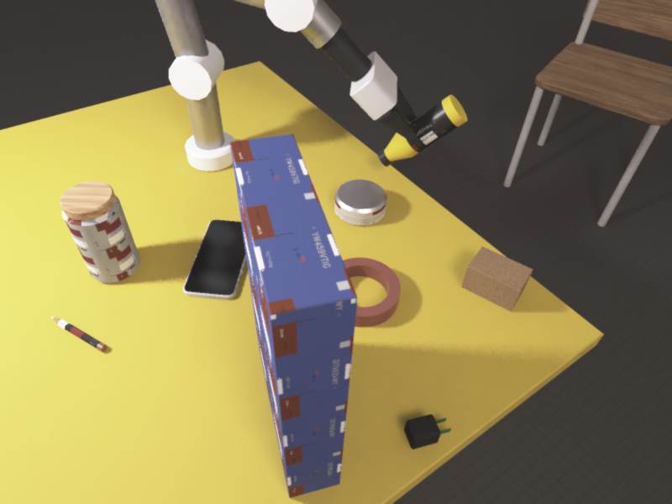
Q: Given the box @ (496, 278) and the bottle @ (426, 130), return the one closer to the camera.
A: The box.
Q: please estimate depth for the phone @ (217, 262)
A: 74.2cm.
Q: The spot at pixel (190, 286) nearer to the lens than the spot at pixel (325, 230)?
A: No.
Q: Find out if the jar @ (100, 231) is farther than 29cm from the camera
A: Yes.
